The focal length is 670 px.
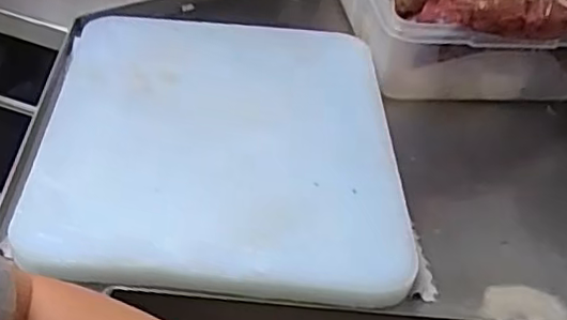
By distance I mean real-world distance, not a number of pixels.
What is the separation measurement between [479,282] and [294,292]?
0.171 m

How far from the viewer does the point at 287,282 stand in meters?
0.550

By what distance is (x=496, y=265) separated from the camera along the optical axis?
62.9 cm

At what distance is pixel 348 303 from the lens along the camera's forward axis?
56.2 centimetres

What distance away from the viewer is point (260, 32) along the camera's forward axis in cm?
83.2

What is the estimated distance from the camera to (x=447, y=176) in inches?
29.81

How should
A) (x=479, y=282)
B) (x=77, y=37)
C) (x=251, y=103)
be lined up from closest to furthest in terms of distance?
1. (x=479, y=282)
2. (x=251, y=103)
3. (x=77, y=37)

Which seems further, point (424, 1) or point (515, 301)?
point (424, 1)

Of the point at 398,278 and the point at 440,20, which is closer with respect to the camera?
the point at 398,278

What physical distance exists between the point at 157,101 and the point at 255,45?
153mm

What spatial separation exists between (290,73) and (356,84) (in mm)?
79

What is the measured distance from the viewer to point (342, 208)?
23.79 inches

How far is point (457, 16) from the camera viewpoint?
0.739m

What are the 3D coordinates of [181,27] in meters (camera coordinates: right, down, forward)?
(-0.130, -0.168, 0.841)

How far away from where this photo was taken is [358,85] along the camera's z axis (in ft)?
2.407

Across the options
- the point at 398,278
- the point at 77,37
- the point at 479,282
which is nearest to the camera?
the point at 398,278

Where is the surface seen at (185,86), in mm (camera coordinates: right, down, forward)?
(-111, -84, 752)

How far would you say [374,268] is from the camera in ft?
1.805

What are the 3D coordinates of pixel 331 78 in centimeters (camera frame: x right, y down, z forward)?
(5.1, -9.0, 75.5)

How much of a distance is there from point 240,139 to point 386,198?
165 millimetres

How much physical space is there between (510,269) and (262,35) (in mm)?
393

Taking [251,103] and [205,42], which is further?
[205,42]

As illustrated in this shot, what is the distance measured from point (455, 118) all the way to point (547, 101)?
10.8cm
